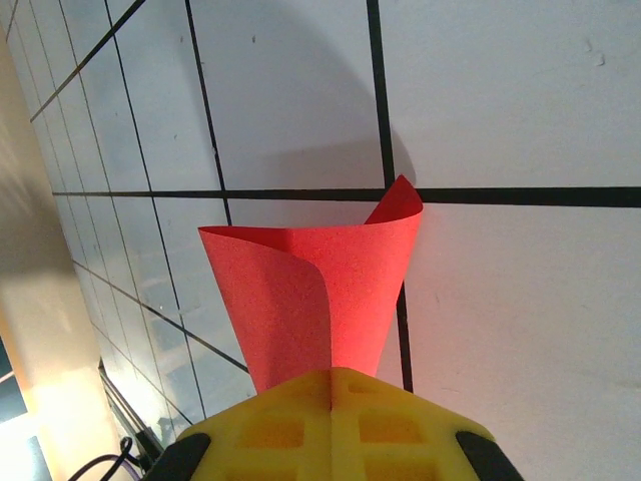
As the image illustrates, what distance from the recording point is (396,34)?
0.328 ft

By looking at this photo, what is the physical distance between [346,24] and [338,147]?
3.5 cm

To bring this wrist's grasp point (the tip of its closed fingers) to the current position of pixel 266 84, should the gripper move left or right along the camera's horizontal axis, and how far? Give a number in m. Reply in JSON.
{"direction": "left", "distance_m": 0.021}

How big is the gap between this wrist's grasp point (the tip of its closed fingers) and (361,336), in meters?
0.03

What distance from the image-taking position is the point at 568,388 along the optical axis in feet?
0.30

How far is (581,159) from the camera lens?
0.08m

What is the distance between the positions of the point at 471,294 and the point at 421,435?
49 millimetres

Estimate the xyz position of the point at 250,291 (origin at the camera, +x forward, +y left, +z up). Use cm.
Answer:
(12.4, 2.2, -1.4)

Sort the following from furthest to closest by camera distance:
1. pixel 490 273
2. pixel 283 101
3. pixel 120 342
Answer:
pixel 120 342 → pixel 283 101 → pixel 490 273

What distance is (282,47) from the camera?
13.2cm

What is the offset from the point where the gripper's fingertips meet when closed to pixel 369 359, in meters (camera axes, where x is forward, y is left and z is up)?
(0.031, -0.013, -0.001)

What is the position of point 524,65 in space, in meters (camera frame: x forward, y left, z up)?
(0.081, -0.042, 0.037)

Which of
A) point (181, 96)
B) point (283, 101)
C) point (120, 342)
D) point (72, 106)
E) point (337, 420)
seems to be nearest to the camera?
point (337, 420)

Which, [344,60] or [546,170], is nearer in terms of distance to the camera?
[546,170]

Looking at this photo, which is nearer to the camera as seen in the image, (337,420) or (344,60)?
(337,420)

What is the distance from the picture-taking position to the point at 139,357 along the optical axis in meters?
0.42

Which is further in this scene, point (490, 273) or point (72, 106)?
point (72, 106)

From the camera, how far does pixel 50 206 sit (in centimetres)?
61.7

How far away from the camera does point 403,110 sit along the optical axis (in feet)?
0.34

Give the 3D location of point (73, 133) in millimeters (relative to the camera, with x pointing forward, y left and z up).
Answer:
(379, 239, 107)

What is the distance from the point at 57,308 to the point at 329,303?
27.17 inches

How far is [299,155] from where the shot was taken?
140 mm

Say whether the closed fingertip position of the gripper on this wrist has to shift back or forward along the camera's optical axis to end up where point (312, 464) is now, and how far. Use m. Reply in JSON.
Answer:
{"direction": "back", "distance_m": 0.037}

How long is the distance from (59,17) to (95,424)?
0.66m

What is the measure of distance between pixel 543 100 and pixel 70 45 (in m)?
0.36

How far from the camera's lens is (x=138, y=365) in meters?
0.43

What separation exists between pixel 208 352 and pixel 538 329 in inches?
8.52
